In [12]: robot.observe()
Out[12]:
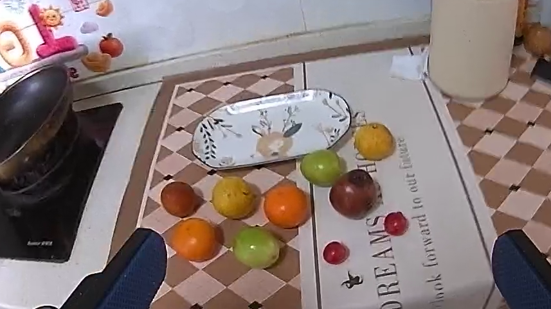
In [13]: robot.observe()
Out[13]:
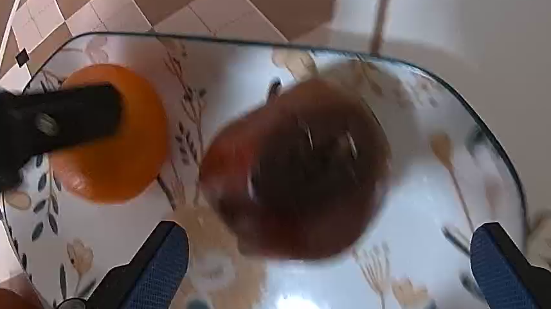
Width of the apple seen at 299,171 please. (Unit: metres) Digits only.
0.056
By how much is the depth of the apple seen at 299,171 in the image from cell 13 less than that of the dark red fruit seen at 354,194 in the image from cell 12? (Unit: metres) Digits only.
0.409
